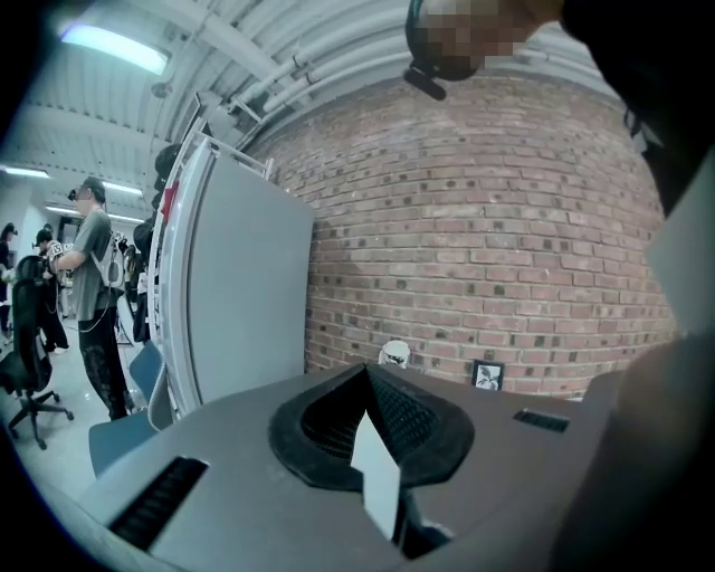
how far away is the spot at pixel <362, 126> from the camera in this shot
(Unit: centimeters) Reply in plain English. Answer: The depth of the spot at pixel <362, 126> is 76.7 centimeters.
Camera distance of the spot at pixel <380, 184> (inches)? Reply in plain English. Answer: The spot at pixel <380, 184> appears at a camera distance of 27.7 inches.
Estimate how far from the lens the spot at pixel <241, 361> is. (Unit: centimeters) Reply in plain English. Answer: Along the camera's viewing axis, the spot at pixel <241, 361> is 47.5 centimeters out.
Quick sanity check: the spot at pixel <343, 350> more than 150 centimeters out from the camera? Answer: No.
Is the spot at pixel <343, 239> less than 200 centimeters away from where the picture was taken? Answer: Yes.
